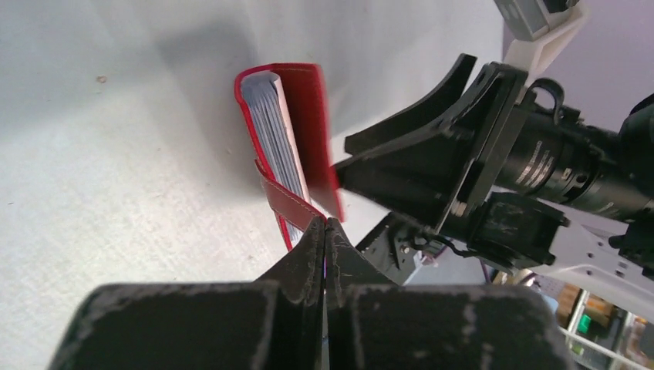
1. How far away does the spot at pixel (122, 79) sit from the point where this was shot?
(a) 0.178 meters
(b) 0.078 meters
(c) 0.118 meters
(a) 0.178 meters
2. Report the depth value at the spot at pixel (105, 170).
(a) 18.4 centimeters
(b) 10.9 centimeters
(a) 18.4 centimeters
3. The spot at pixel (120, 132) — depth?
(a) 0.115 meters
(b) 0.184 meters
(b) 0.184 meters
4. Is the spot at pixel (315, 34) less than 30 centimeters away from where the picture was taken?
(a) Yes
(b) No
(a) Yes
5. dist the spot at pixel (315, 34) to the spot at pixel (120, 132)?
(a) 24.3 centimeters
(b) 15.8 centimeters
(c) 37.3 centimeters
(b) 15.8 centimeters
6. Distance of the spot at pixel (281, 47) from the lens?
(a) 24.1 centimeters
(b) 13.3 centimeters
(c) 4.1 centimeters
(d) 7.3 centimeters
(a) 24.1 centimeters
